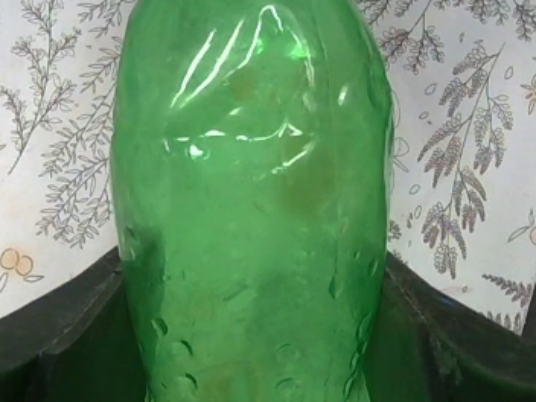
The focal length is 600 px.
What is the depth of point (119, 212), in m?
0.109
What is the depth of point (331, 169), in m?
0.099
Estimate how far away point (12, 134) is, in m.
0.288
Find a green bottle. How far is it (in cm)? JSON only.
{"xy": [252, 145], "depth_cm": 9.6}
